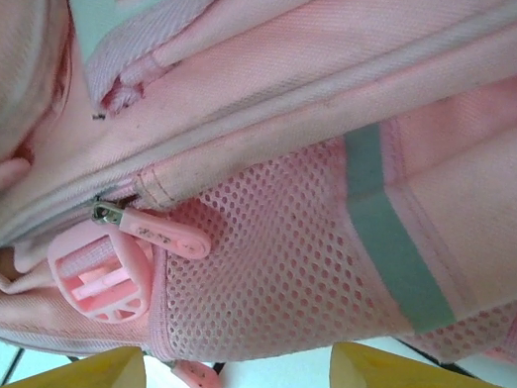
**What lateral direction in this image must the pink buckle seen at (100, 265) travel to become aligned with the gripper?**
right

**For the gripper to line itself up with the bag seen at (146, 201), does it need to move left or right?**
left

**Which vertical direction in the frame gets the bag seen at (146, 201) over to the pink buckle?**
down

